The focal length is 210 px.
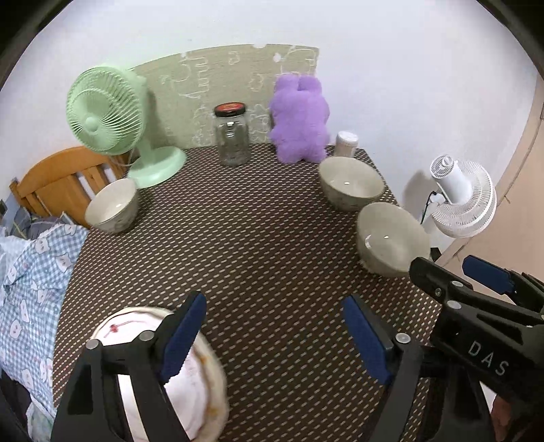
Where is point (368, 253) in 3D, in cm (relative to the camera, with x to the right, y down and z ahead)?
(12.1, 2.2, 25.0)

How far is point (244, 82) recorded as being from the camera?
0.401m

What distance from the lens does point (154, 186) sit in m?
0.423

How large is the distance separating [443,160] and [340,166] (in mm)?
391

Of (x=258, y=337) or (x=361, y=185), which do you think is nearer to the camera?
(x=258, y=337)

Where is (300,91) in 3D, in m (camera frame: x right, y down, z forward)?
(0.061, -0.333, 0.392)

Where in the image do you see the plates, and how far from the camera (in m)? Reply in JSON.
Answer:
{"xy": [201, 380], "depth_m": 0.164}

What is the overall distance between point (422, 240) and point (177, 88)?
2.018 feet

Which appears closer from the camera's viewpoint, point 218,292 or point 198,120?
point 218,292

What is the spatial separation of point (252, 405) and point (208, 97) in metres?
0.616

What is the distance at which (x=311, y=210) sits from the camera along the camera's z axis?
1.249 feet

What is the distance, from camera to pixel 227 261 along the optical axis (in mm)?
311

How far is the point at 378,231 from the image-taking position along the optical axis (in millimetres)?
307

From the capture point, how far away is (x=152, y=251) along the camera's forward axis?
31.7cm

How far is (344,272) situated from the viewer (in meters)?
0.304

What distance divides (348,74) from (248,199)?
40.9 centimetres

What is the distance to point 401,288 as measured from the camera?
0.938ft
